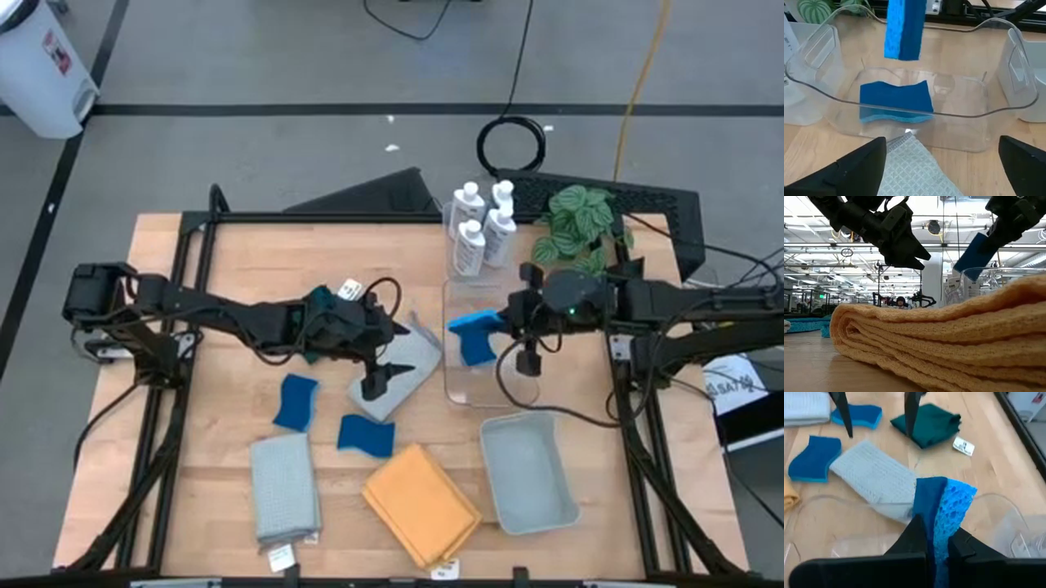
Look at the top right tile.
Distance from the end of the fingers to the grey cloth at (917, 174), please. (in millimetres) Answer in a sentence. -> The distance from the fingertips to the grey cloth at (917, 174) is 120 mm.
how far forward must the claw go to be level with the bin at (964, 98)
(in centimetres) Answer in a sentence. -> Ignoring sideways offset, the bin at (964, 98) is ahead of the fingertips along the tool axis by 20.9 cm.
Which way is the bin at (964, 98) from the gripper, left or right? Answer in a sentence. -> Relative to my fingers, the bin at (964, 98) is on my right.
